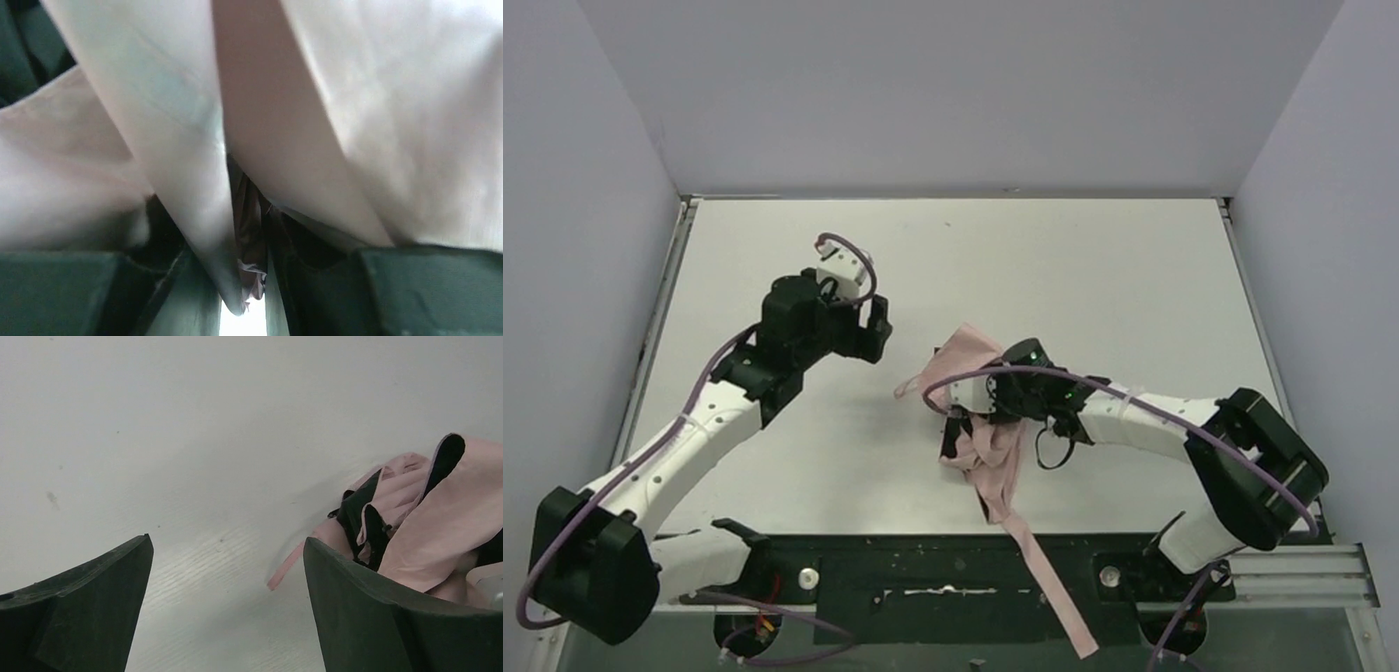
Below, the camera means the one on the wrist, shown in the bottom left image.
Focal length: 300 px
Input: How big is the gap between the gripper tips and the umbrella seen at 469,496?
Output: Approx. 0.149 metres.
